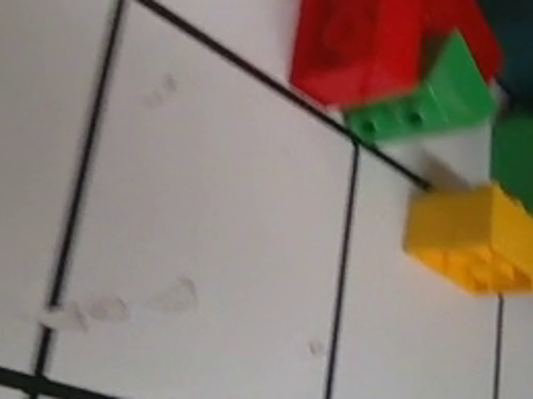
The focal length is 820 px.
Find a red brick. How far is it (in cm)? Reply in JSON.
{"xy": [379, 7], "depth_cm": 22.7}
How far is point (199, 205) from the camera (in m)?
0.214
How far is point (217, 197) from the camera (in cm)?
21.9
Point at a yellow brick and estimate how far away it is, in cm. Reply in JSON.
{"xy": [482, 238], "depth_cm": 25.5}
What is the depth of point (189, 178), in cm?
21.2
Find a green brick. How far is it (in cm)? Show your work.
Pixel: (430, 96)
Edge pixels: (375, 144), (478, 71)
Span in the image = √((478 − 375)² + (144 − 71)²) = 126 px
Physical span ≈ 3.8 cm
Depth = focal length × physical span / span in the image = 820 × 3.8 / 126 = 24.7 cm
